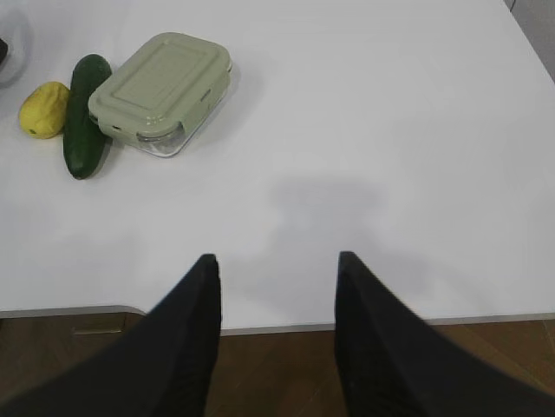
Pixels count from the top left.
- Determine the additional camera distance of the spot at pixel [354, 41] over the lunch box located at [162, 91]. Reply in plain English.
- The spot at pixel [354, 41] is farther by 121 millimetres.
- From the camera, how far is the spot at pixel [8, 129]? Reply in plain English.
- That's 475 millimetres.
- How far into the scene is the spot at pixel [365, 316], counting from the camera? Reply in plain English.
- Looks like 86 millimetres.
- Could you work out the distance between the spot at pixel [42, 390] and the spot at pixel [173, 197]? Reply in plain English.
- 357 millimetres
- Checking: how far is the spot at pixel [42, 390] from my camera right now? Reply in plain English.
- 61 millimetres from the camera.
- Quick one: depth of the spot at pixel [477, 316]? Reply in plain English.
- Estimated at 334 millimetres.
